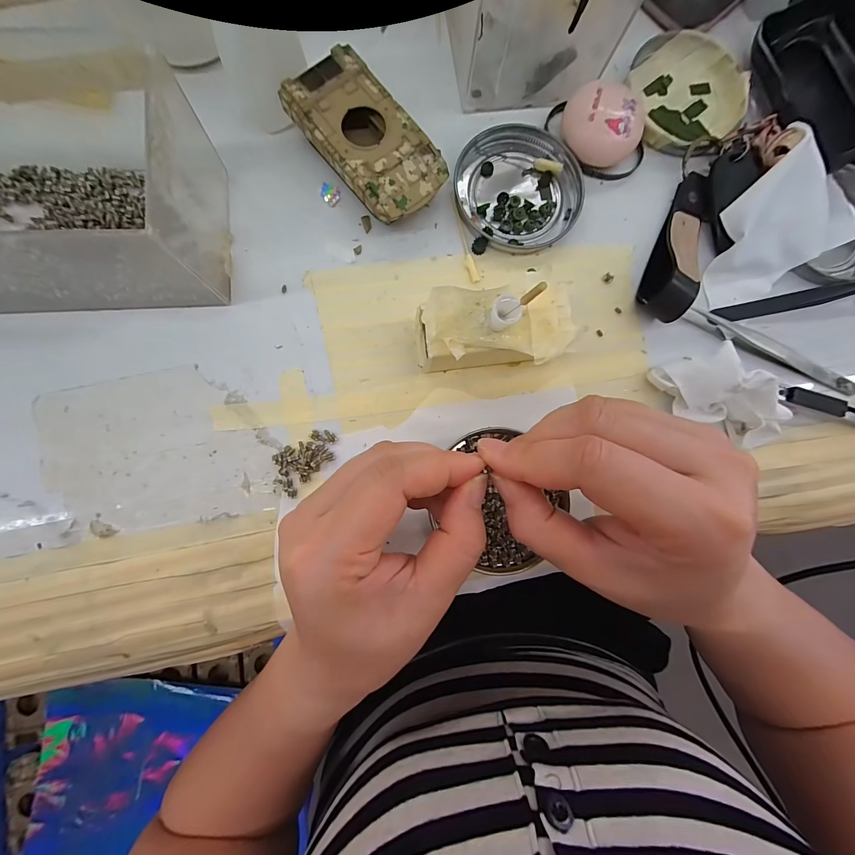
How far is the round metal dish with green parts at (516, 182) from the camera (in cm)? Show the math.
Opposite edges: (453, 188), (584, 188)
Physical size: about 8.2 cm
Size in the image = 584 - 453 = 131 px
Focal length: about 360 px
Depth = focal length * physical size / size in the image = 360 * 8.2 / 131 = 22.5 cm
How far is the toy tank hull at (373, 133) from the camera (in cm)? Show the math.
Opposite edges: (307, 68), (424, 205)
Physical size: about 10.6 cm
Size in the image = sqrt((424 - 307)^2 + (205 - 68)^2) = 180 px
Depth = focal length * physical size / size in the image = 360 * 10.6 / 180 = 21.2 cm
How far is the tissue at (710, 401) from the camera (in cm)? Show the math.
Opposite edges: (677, 360), (776, 436)
Physical size: about 7.3 cm
Size in the image = sqrt((776 - 677)^2 + (436 - 360)^2) = 125 px
Depth = focal length * physical size / size in the image = 360 * 7.3 / 125 = 21.0 cm
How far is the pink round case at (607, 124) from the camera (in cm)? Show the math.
Opposite edges: (602, 80), (602, 168)
Physical size: about 5.4 cm
Size in the image = 168 - 80 = 88 px
Depth = focal length * physical size / size in the image = 360 * 5.4 / 88 = 22.1 cm
